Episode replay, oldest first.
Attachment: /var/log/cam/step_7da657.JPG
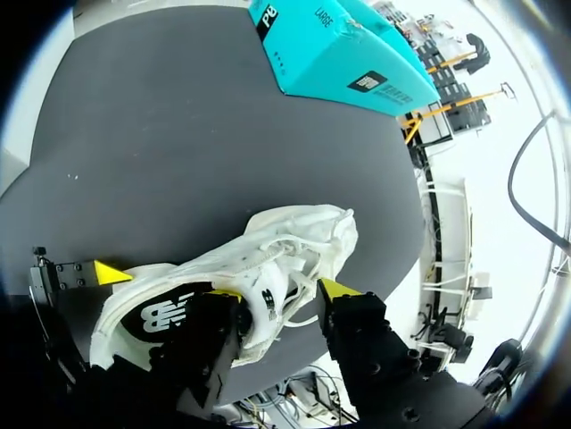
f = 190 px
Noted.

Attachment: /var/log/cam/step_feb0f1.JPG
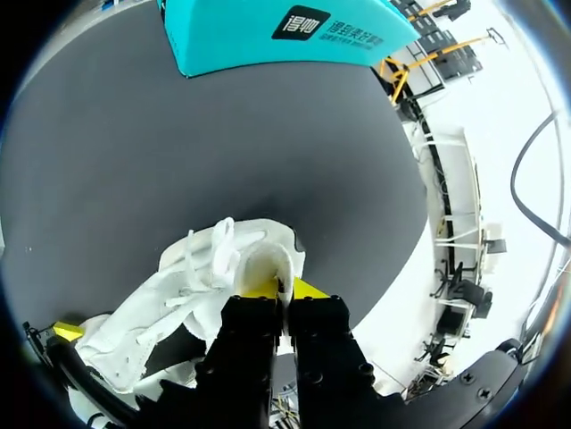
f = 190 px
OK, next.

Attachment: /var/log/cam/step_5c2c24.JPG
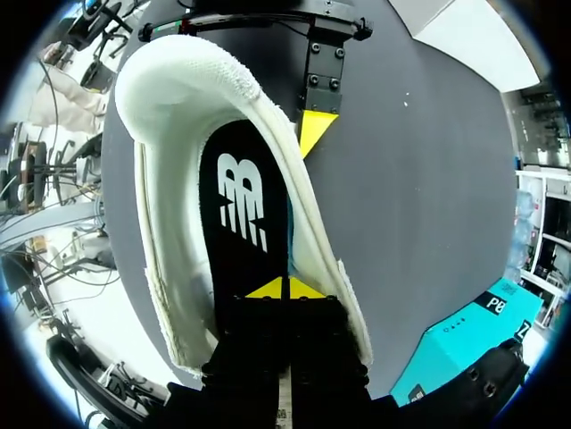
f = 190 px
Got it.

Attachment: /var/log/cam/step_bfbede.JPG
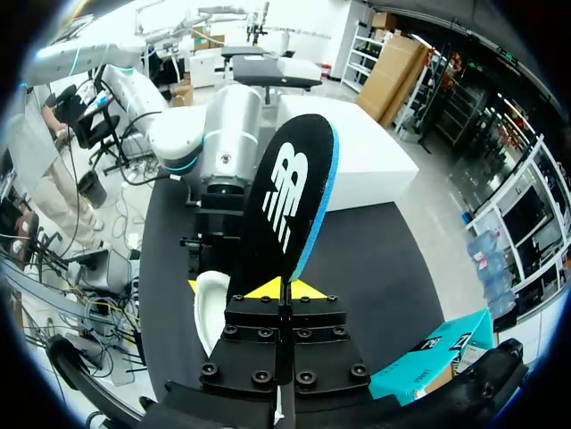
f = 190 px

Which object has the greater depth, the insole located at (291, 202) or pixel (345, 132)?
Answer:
Pixel (345, 132) is further away.
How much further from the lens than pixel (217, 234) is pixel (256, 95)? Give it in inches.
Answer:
Estimated 1.7 inches.
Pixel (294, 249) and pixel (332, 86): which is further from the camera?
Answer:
I think pixel (332, 86).
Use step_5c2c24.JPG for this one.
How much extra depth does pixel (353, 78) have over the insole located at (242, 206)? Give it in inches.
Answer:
0.9 inches farther.
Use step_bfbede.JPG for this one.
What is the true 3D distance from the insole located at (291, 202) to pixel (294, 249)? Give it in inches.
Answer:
approx 1.2 inches
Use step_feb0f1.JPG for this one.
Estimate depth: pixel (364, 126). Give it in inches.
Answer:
Approximately 10.6 inches.
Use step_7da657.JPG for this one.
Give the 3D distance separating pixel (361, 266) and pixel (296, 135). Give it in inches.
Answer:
Looks like 9.0 inches.
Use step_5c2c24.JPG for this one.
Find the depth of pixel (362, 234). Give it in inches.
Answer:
I'd estimate 6.1 inches.
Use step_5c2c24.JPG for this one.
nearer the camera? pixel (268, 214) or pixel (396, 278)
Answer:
That's pixel (268, 214).
